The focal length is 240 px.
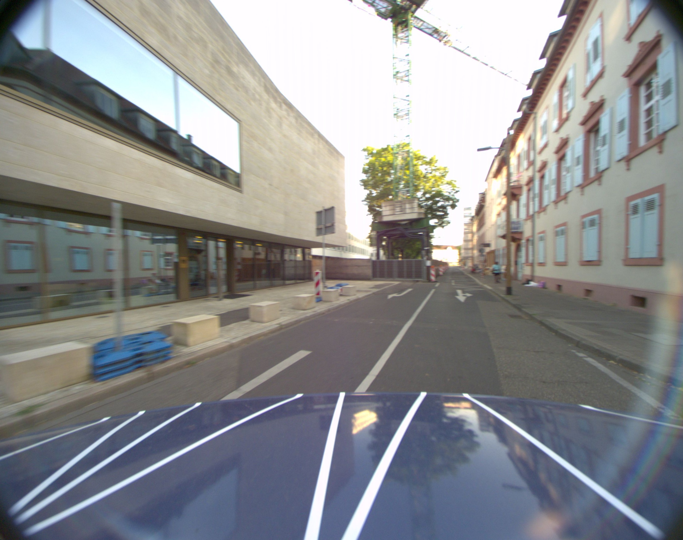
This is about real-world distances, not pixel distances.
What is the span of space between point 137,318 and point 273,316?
4.41 metres

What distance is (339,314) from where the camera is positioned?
335 inches

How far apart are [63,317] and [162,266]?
19.3 m

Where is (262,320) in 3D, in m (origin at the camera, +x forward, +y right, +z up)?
(6.22, -2.08, -1.24)

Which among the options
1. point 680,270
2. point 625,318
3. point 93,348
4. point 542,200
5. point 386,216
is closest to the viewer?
point 93,348

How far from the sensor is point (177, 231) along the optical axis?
9358mm

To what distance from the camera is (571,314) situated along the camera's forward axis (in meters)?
7.10

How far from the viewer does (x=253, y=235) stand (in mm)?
11027

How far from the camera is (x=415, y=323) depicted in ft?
22.5

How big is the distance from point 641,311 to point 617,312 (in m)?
0.61

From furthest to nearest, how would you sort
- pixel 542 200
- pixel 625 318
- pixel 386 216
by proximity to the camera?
pixel 386 216 → pixel 542 200 → pixel 625 318

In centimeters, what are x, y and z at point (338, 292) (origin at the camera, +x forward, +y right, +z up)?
(1147, -20, -95)

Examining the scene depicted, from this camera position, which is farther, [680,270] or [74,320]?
[74,320]

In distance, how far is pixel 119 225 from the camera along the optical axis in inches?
295

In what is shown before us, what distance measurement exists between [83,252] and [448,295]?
25.6 m

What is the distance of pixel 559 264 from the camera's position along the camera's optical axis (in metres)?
11.4

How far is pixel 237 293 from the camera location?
14.0 metres

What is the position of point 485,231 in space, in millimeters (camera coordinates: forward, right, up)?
(38021, 22638, 6476)

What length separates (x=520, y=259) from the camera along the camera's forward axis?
1955 cm

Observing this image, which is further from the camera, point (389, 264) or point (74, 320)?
point (389, 264)

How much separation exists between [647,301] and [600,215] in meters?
3.56

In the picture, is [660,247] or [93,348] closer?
[93,348]

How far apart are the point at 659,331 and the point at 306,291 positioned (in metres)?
13.0
